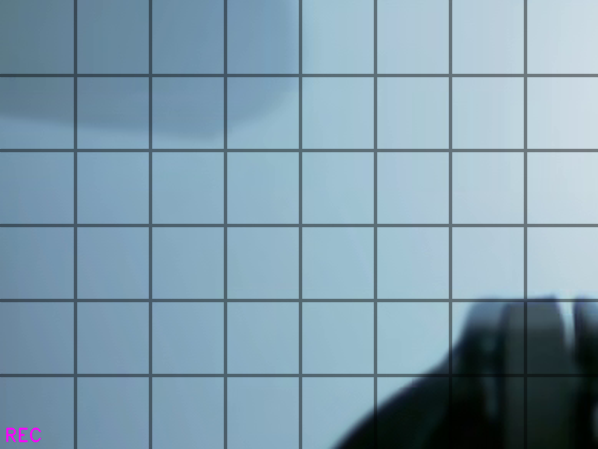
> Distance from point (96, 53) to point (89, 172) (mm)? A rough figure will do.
95
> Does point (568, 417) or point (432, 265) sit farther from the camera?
point (432, 265)
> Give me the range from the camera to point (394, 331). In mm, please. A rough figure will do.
298
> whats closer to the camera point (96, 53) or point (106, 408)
point (106, 408)
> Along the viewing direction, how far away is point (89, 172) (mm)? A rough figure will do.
383
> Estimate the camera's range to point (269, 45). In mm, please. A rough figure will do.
448
